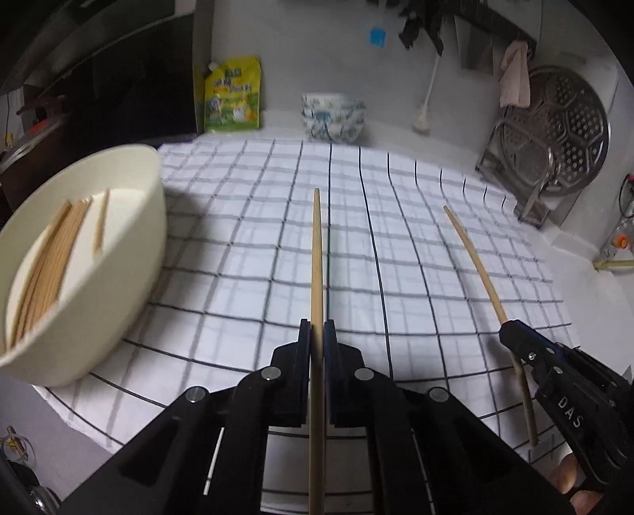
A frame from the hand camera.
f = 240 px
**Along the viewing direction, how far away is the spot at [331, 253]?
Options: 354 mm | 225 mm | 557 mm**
225 mm

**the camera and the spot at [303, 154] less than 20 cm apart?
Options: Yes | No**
No

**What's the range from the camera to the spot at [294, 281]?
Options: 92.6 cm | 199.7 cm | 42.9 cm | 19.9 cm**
19.9 cm

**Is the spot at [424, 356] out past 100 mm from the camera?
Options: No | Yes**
Yes

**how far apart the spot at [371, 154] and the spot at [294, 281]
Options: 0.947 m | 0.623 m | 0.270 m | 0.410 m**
0.270 m

